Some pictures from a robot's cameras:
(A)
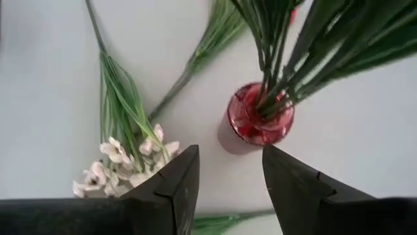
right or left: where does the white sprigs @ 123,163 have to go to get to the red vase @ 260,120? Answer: right
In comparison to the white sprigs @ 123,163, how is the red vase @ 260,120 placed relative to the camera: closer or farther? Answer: closer
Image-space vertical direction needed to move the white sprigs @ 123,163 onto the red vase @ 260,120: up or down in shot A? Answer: up
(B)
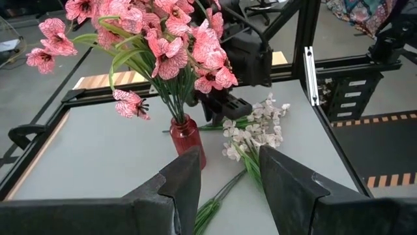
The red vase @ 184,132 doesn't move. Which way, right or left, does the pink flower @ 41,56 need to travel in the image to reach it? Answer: right
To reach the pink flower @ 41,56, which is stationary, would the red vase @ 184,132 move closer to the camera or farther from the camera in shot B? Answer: closer
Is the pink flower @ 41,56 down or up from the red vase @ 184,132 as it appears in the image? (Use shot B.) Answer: up
